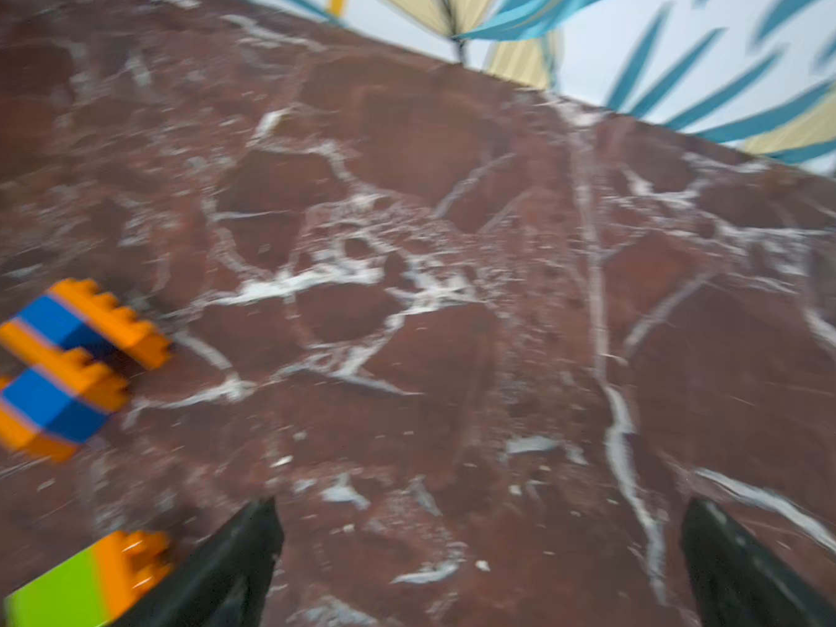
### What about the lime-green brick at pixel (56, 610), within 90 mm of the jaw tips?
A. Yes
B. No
B.

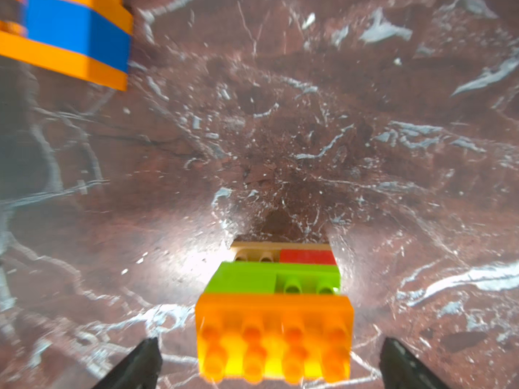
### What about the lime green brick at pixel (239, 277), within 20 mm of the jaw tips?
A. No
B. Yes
A.

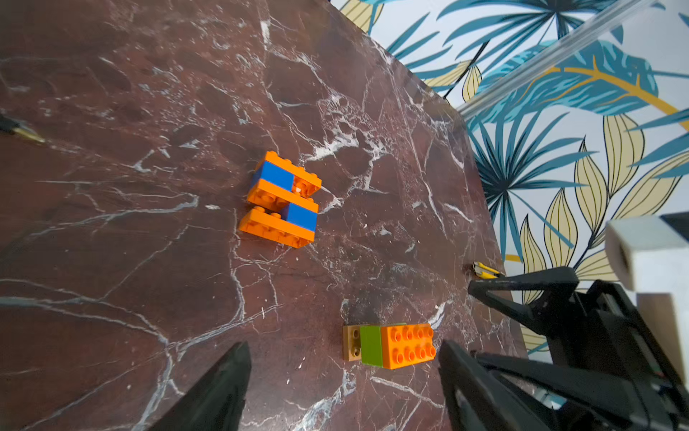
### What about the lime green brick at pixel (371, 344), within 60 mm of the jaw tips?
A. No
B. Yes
A.

